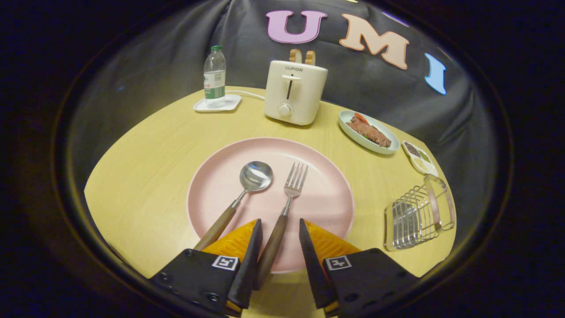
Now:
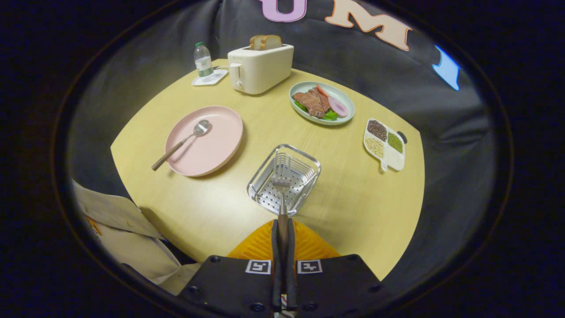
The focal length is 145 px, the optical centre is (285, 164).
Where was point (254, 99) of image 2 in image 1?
[304, 131]
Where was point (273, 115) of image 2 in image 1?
[340, 150]
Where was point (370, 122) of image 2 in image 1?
[405, 144]
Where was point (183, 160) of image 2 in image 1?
hidden
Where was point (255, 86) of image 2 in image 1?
[309, 113]
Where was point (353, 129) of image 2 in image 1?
[400, 153]
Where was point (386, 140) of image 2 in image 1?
[420, 156]
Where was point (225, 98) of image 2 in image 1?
[261, 129]
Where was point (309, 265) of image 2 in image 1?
on the gripper
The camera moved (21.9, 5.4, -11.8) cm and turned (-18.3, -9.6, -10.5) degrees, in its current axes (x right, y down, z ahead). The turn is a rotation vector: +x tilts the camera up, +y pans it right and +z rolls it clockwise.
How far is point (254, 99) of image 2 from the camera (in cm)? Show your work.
Match in image 1: (304, 131)
Lens distortion: too large to triangulate
Depth by eye ≈ 40.1 cm
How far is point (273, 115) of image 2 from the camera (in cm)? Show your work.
Match in image 1: (340, 150)
Lens distortion: too large to triangulate
Depth by eye ≈ 37.6 cm
